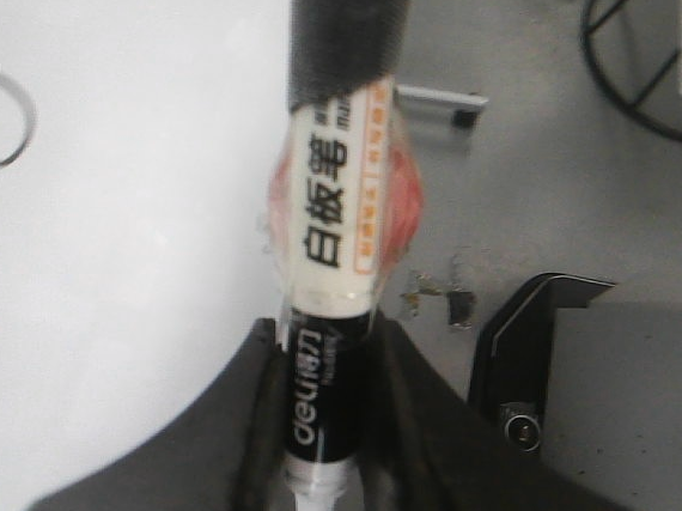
Input: Compute the depth difference, the surface at x=418, y=308 minus the surface at x=171, y=492.
(A) 807.8 cm (B) 104.9 cm (C) 409.1 cm (D) 207.1 cm
Output: B
Input: Please tell me the depth of the surface at x=525, y=170 as seen from the camera.
(A) 249.5 cm (B) 118.7 cm
Output: B
Input: How much more distant than the surface at x=253, y=385 is the surface at x=651, y=227?
(A) 374.7 cm (B) 198.3 cm (C) 707.8 cm (D) 105.0 cm
Output: D
Input: Distance, the surface at x=525, y=170 to the surface at x=73, y=65?
(A) 185.2 cm (B) 102.4 cm
Output: B
Input: Check: the surface at x=443, y=308 nearer than 80 cm to camera?
(A) No (B) Yes
Output: A
Input: Distance from camera to the surface at x=73, y=65: does it exceed 20 cm?
(A) Yes (B) No
Output: A
